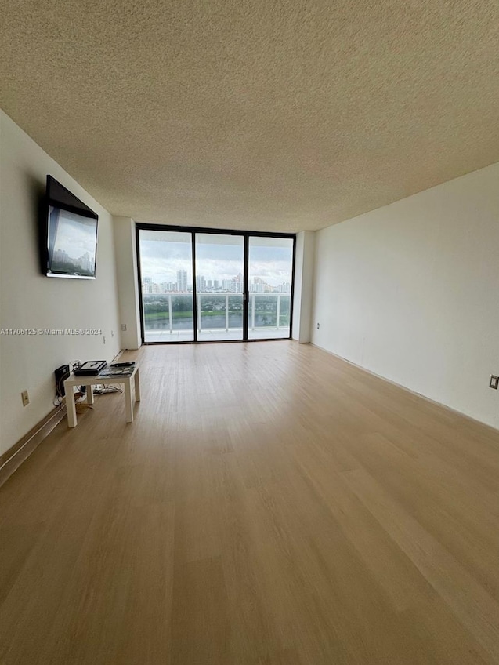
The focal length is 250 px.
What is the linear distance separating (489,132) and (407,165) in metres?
0.56

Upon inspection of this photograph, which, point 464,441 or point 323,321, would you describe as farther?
point 323,321

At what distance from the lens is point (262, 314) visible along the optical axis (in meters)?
5.78

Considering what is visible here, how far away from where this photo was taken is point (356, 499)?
4.81 feet

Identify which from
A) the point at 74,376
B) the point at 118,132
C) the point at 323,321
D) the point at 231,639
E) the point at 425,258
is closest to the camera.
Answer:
the point at 231,639

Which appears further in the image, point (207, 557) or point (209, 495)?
point (209, 495)

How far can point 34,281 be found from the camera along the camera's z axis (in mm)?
1951

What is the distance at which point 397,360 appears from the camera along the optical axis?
3212mm

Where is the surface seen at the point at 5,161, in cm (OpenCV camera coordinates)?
(-159, -111, 164)

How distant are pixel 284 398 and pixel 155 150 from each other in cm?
260

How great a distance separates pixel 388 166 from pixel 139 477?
317cm

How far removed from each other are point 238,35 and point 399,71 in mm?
824

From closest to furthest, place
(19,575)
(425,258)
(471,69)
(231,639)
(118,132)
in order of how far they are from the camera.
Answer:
(231,639)
(19,575)
(471,69)
(118,132)
(425,258)

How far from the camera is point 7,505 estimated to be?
4.55ft

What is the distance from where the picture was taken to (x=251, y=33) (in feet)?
3.60

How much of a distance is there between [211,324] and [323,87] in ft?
14.5

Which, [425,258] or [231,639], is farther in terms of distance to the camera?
[425,258]

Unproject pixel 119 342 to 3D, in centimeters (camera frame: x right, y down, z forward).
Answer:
(-229, 17, 446)

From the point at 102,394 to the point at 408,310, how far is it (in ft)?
12.2

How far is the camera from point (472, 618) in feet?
3.10

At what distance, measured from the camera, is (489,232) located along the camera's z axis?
7.27ft

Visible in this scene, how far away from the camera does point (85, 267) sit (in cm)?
271

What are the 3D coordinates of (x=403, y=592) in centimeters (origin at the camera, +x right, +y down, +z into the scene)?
(63, 105, 102)
